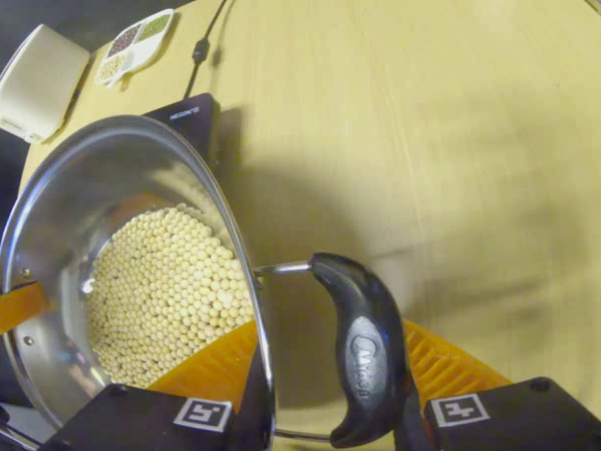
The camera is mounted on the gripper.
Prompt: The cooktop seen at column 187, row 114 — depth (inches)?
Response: 10.9 inches

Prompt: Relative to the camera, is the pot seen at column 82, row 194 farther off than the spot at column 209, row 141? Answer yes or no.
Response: No

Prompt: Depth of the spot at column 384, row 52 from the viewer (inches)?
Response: 11.1 inches

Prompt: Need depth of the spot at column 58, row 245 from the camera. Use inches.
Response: 8.4 inches

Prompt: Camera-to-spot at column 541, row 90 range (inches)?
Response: 8.6 inches

